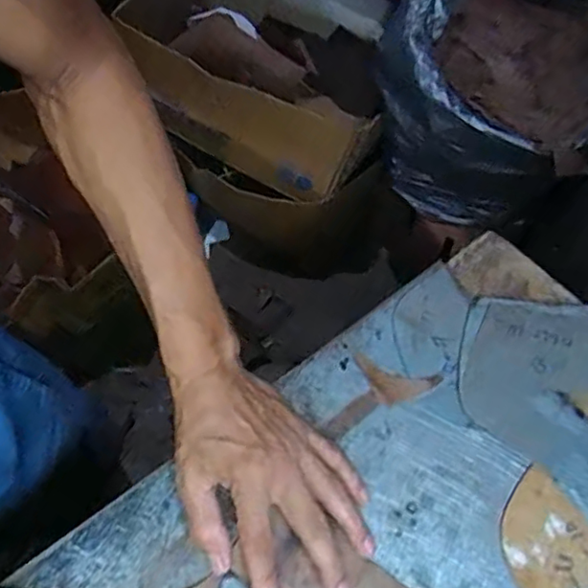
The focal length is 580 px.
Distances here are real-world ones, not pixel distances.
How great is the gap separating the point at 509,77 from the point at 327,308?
0.690 m

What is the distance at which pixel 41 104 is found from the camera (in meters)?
0.362

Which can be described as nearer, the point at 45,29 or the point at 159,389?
the point at 45,29

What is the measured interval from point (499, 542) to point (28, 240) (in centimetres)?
118.8

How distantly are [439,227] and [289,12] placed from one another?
2.283ft

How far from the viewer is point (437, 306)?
493 mm

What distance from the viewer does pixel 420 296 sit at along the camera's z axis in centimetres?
49.7

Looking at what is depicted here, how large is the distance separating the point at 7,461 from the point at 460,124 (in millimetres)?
947

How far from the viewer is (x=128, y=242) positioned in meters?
0.381

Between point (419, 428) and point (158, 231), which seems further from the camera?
point (419, 428)

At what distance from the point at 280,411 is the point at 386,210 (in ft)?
3.381

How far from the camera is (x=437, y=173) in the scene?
1.222 metres

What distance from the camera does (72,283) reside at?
1.303 meters

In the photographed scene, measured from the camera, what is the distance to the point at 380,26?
128.1 centimetres

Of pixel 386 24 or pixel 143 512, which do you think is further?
pixel 386 24

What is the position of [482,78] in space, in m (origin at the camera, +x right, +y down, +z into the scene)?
(0.373, -0.430, 1.144)

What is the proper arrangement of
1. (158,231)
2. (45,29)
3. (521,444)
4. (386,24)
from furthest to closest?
(386,24), (521,444), (158,231), (45,29)

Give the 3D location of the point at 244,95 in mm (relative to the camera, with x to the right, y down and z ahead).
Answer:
(-109, -440, 1256)

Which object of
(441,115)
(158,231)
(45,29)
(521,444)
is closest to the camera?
(45,29)

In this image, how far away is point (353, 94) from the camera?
4.287 feet

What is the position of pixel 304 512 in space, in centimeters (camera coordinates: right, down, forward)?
(0.6, 13.8, 38.6)

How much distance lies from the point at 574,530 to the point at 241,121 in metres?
1.101

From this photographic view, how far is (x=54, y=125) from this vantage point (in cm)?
36.6
